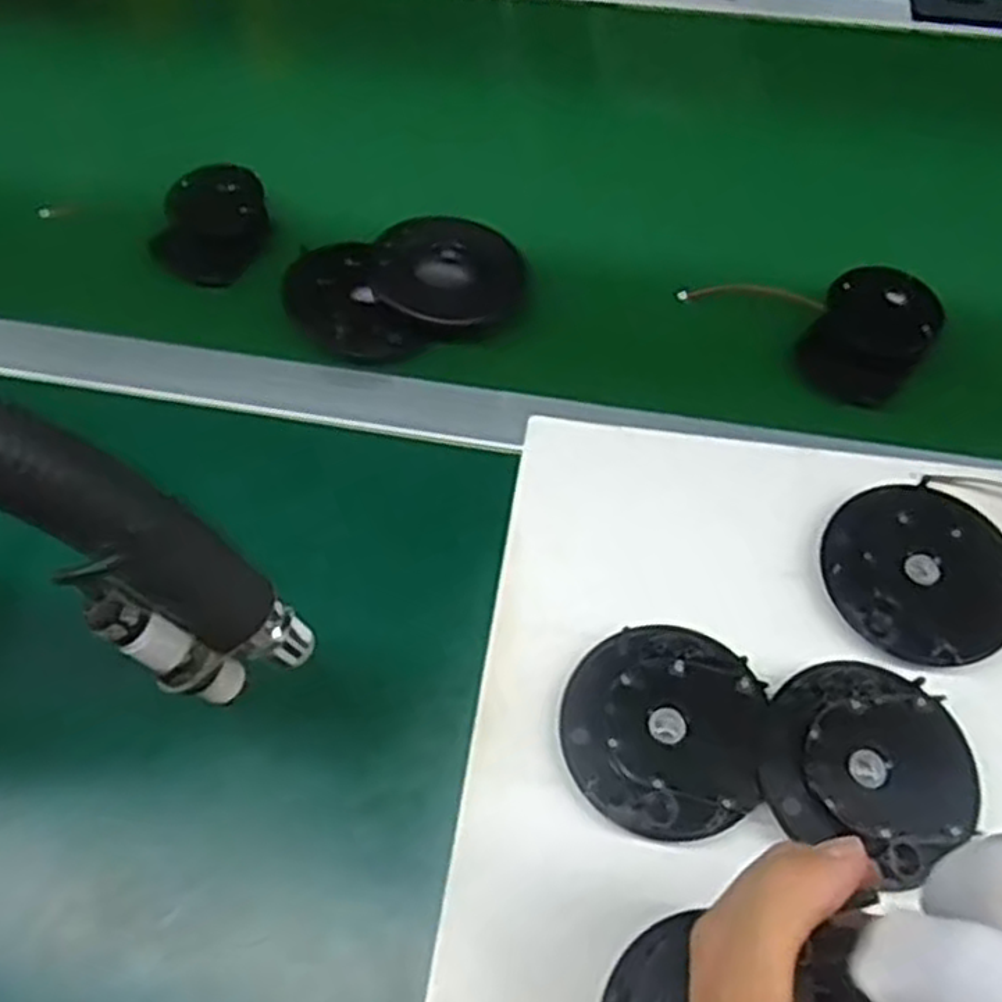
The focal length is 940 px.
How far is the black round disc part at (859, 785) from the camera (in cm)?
41.6
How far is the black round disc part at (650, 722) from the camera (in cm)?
43.2
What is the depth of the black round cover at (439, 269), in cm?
58.4
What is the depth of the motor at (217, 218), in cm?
60.7
